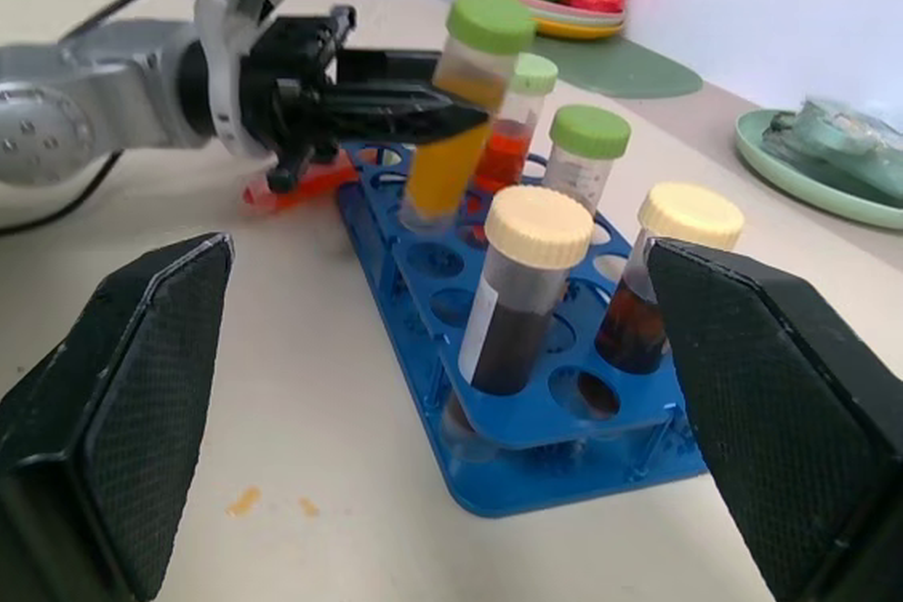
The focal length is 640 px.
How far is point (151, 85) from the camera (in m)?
0.287
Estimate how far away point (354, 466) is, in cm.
24.8
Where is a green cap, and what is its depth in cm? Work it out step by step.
Position in the image: (588, 130)
Edges: (555, 120), (626, 144)
Size in the image = √((626 - 555)² + (144 - 120)²) = 75 px
Physical size ≈ 3.2 cm
Distance = focal length · physical size / size in the image = 640 · 3.2 / 75 = 27.3 cm
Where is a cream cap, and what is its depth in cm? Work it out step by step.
Position in the image: (538, 226)
Edges: (488, 213), (588, 241)
Size in the image = √((588 - 488)² + (241 - 213)²) = 104 px
Physical size ≈ 3.2 cm
Distance = focal length · physical size / size in the image = 640 · 3.2 / 104 = 19.7 cm
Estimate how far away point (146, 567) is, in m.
0.068
